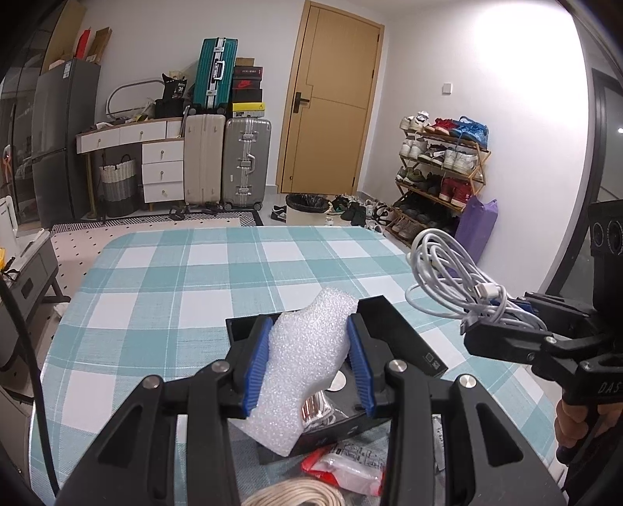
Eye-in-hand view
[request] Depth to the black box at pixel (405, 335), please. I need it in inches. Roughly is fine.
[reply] Somewhere near 9 in.
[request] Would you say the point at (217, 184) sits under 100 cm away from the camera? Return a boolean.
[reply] False
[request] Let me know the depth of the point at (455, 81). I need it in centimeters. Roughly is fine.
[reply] I'd say 118 cm.
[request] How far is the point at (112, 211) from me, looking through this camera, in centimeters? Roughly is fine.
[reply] The camera is 141 cm from the point at (112, 211).
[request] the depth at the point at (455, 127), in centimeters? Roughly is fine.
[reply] 113 cm from the camera.
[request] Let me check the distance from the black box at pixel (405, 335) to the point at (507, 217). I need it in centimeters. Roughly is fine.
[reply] Around 144 cm.
